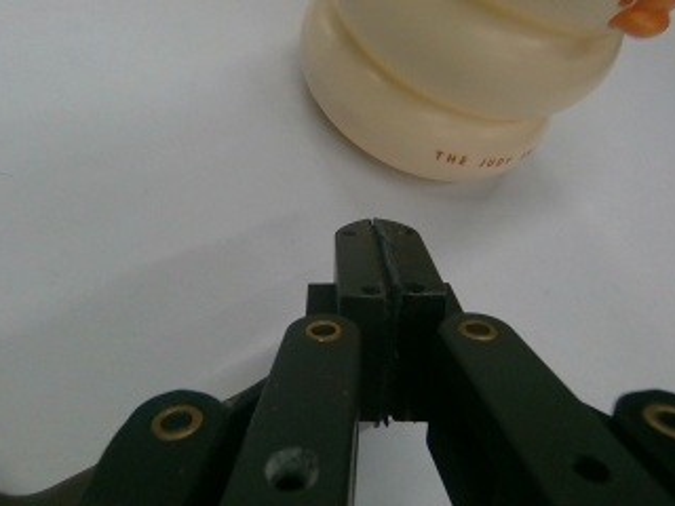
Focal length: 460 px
Out of the surface at (174,203) and the surface at (349,127), the one further from the camera is the surface at (349,127).
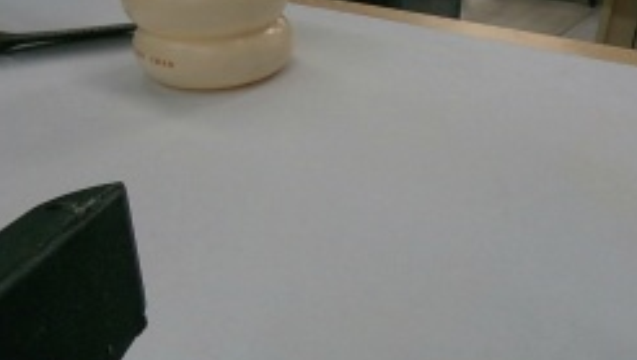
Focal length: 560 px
Out of the surface at (589,16) and the surface at (239,337), the one further from the camera is the surface at (589,16).
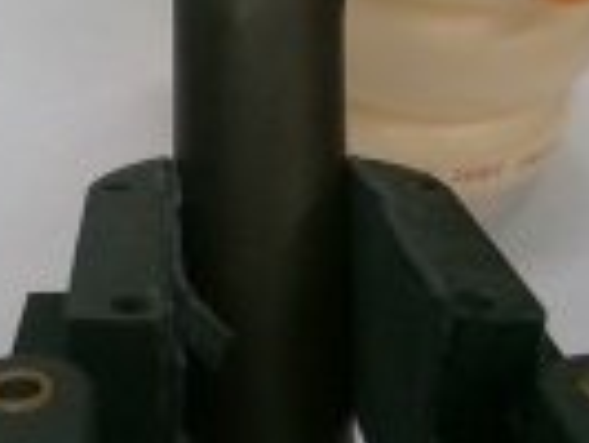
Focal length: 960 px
Out of the surface at (391,307) and the surface at (161,28), the one further from the camera is the surface at (161,28).
